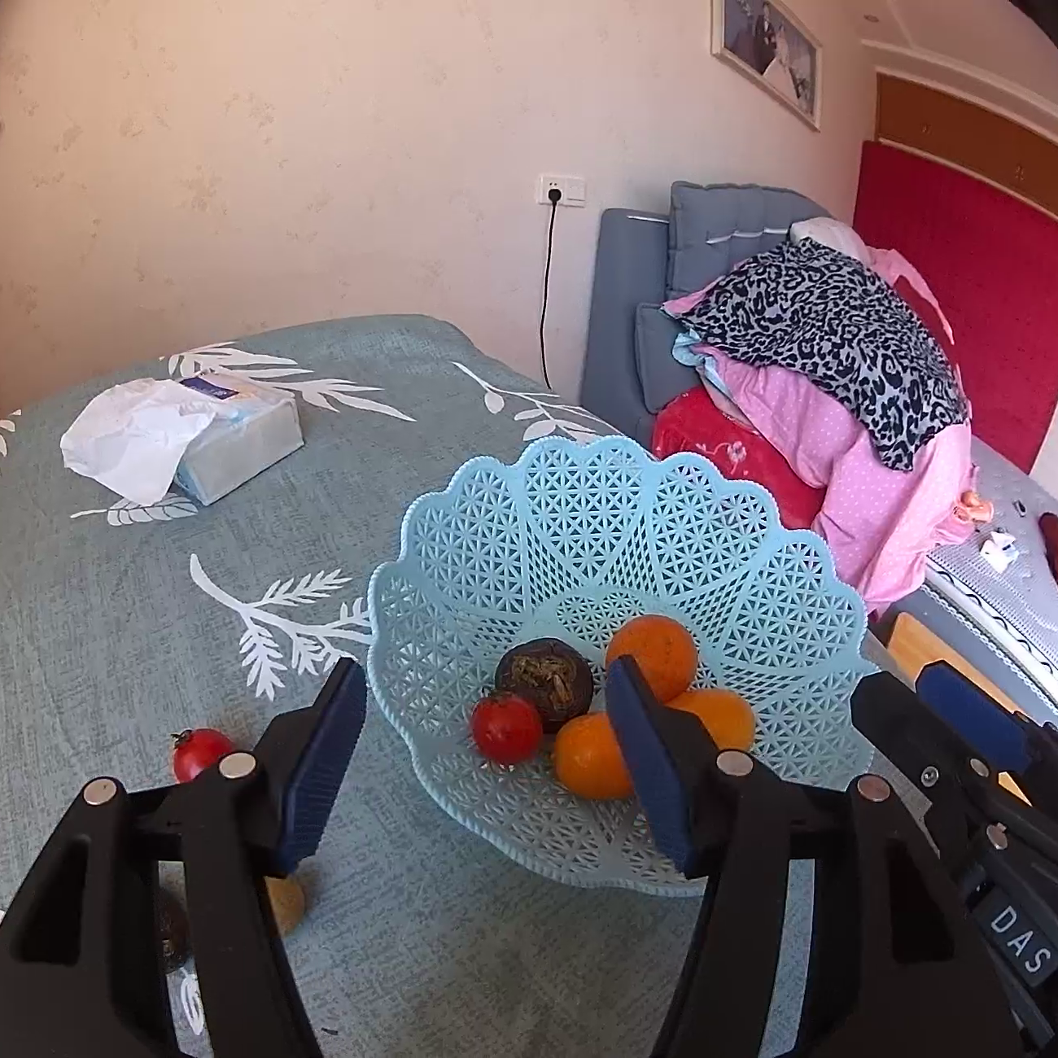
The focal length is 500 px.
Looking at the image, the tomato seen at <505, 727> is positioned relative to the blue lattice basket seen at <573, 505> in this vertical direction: down.
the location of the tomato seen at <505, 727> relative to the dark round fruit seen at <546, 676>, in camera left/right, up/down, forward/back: 0.017m to the left, 0.013m down and 0.020m back
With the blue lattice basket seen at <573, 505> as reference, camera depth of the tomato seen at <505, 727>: closer.
